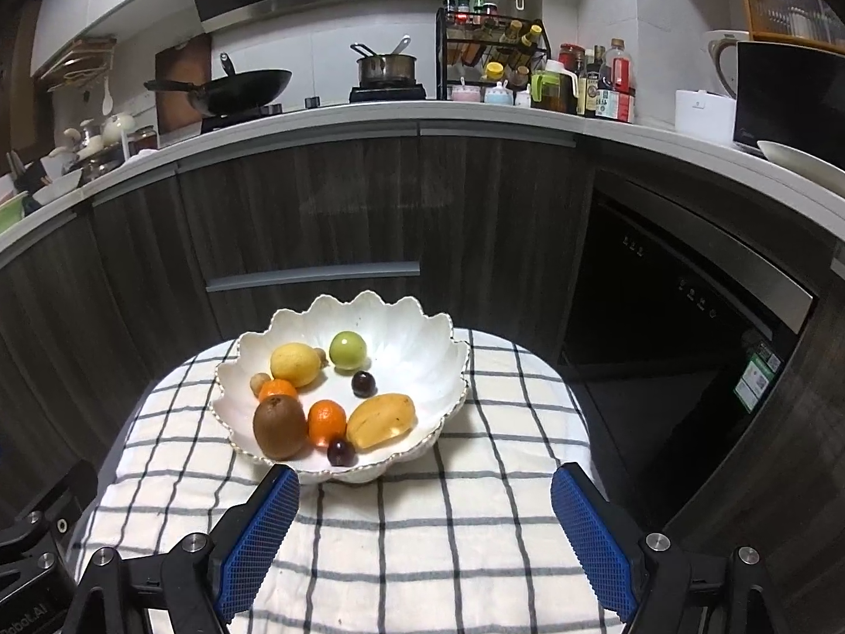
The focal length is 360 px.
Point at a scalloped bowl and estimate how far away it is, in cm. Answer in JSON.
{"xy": [414, 353], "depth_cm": 45.5}
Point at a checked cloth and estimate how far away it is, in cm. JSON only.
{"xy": [426, 594], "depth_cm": 25.1}
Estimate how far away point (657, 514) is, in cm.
53.4
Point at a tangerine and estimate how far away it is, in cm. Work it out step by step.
Pixel: (326, 417)
Edges: (326, 399), (328, 444)
Apparent size = sqrt((328 - 326)**2 + (444 - 399)**2) = 45 px
Actual size ~ 4.5 cm
Distance = focal length * actual size / apparent size = 360 * 4.5 / 45 = 36.0 cm
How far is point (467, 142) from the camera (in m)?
0.67
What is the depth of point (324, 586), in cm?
25.3
